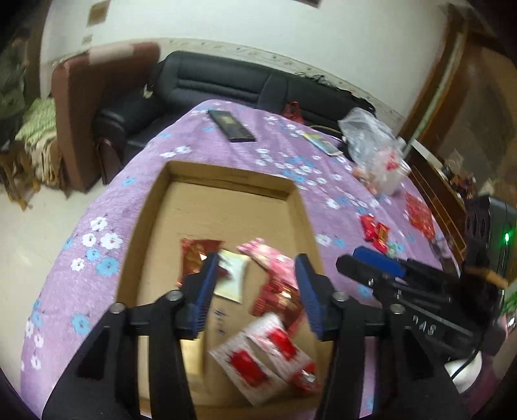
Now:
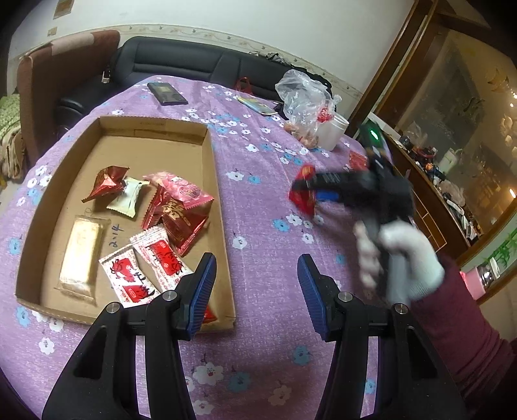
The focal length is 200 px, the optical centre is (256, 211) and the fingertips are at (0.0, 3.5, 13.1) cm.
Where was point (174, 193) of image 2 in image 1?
[288, 279]
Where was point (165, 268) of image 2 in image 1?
[283, 355]
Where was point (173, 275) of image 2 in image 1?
[290, 360]
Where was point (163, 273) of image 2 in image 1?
[283, 361]
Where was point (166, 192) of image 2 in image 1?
[278, 277]
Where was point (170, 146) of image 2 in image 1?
[254, 202]
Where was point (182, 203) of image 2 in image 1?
[296, 290]
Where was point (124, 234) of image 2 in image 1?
[231, 320]
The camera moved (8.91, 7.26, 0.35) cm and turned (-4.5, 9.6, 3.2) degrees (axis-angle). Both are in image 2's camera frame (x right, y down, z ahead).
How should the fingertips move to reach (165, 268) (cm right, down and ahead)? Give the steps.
Same point in image 1: (283, 355)
Lens distortion: too large to triangulate
Depth ≈ 15.9 cm
Right of the camera ≈ -8.1 cm
Down from the camera ≈ 5.0 cm
From the fingertips = (right, down, depth) - fingertips = (-8.1, 5.0, 15.9) - (0.0, 3.5, 13.1) = (-8.1, 1.5, 2.8) cm
Is that point where the fingertips would close? no
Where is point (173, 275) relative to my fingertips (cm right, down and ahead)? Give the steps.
Same point in image 1: (290, 360)
Lens distortion: too large to triangulate
Depth ≈ 16.1 cm
Right of the camera ≈ -7.4 cm
Down from the camera ≈ 5.7 cm
From the fingertips = (right, down, depth) - fingertips = (-7.4, 5.7, 16.1) - (0.0, 3.5, 13.1) = (-7.4, 2.2, 3.0) cm
Is that point where the fingertips would close? no
